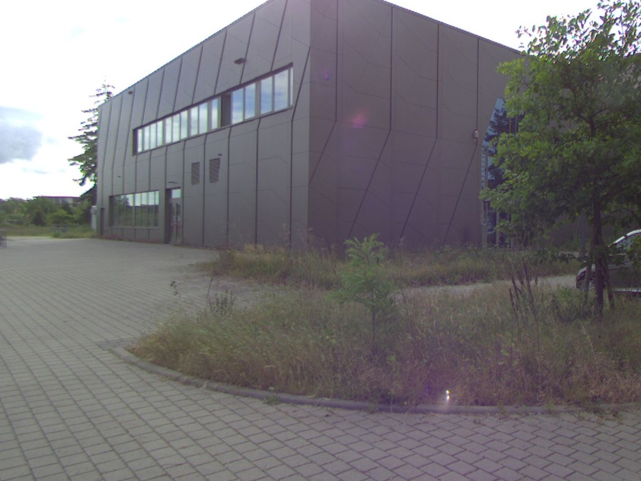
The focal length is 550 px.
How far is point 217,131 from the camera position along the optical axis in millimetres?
26243

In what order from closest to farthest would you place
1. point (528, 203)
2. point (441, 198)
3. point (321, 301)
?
1. point (321, 301)
2. point (528, 203)
3. point (441, 198)

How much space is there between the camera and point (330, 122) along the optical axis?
20.3m

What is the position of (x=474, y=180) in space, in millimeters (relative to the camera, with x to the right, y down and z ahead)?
(7204, -2696, 25058)

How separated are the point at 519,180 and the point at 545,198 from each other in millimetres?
1331

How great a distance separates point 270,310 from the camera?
6.64 metres

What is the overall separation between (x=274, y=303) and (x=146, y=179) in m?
30.0

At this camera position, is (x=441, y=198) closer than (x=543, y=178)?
No

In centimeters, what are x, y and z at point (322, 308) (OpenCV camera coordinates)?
(4, 76, 639)

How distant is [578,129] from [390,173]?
44.1 ft

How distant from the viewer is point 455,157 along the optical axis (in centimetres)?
2430

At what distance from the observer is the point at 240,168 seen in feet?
79.9

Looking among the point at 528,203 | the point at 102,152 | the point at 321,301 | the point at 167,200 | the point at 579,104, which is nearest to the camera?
the point at 321,301

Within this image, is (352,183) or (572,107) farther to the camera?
(352,183)

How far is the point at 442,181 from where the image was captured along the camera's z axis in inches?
940

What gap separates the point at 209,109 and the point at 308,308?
22788 millimetres

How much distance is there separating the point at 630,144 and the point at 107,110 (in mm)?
40156

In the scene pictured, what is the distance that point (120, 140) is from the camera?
38.8m

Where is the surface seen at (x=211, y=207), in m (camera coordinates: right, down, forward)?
(-5.12, -1.52, 26.88)

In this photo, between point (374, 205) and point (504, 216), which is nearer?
point (504, 216)

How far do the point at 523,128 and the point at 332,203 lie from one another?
39.4ft

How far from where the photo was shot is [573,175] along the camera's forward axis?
746 cm

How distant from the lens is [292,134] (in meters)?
20.8
